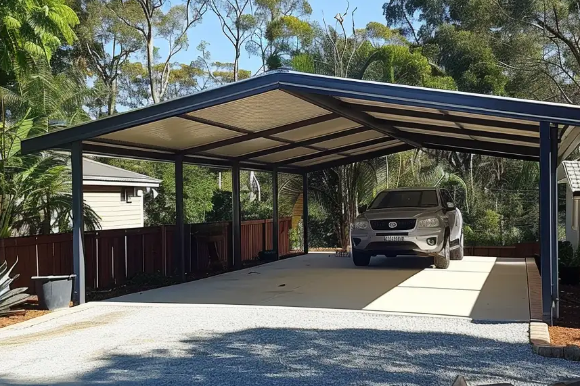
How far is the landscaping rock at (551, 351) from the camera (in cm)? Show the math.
Edge pixels: (536, 350), (564, 352)
True size ≈ 28.3 cm
Apparent size = sqrt((564 - 536)^2 + (352 - 350)^2) = 28 px
Focal length ≈ 670 px
Depth = focal length * true size / apparent size = 670 * 28.3 / 28 = 677.2 cm
